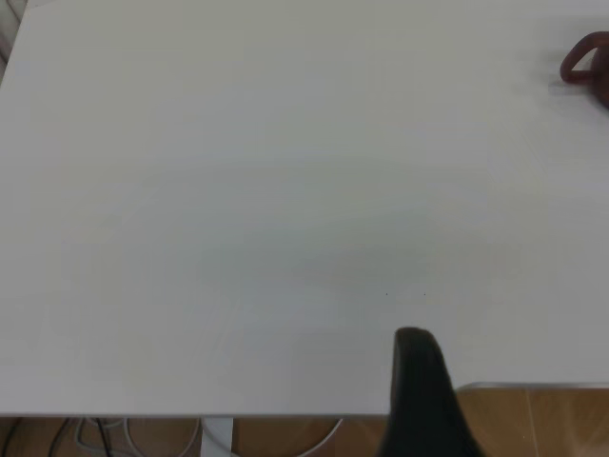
<question>The surface at x=536, y=62 to the surface at x=3, y=30, how far? A rough figure will do. Don't use digits.</question>
<answer>fifty-seven centimetres</answer>
<question>Which of these two is further from the camera: the surface at x=536, y=62, the surface at x=387, y=407?</question>
<answer>the surface at x=536, y=62</answer>
<question>Could you estimate how far the surface at x=518, y=377 is from the camera? A rough figure will do. Don't use digits.</question>
<answer>forty-six centimetres</answer>
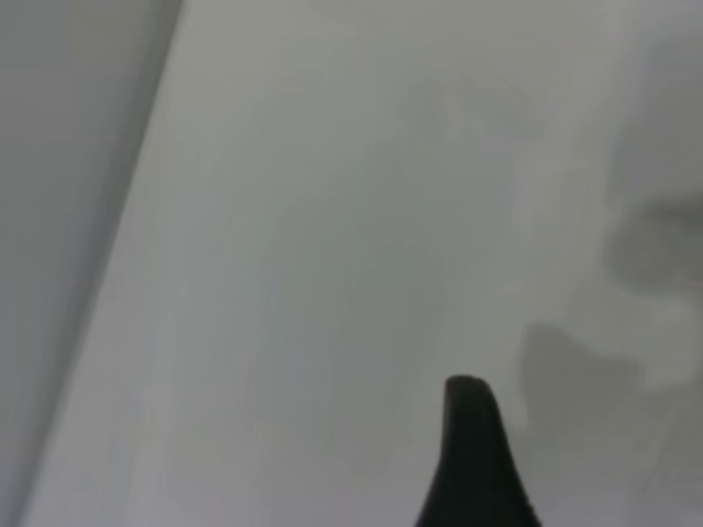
<question>The surface at x=258, y=301 to the surface at x=570, y=135, how far? A rough figure will do. Don't use digits.</question>
<answer>fourteen centimetres</answer>
<question>Which of these two is further from the camera: the surface at x=427, y=23, the surface at x=258, y=301?</question>
<answer>the surface at x=258, y=301</answer>
<question>Could you estimate how far the surface at x=296, y=296 is from the camera? A rough figure will do. Don't use digits.</question>
<answer>twenty-seven centimetres</answer>
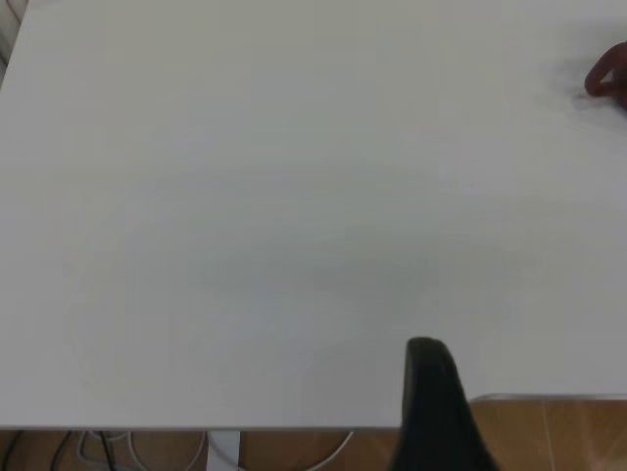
<question>The surface at x=299, y=301 to the surface at x=416, y=372, how far? A rough figure will do. Don't use digits.</question>
<answer>thirty-nine centimetres</answer>
<question>Could you estimate how far the surface at x=552, y=61 is from the camera? A rough figure will do. Don't use digits.</question>
<answer>sixty centimetres</answer>
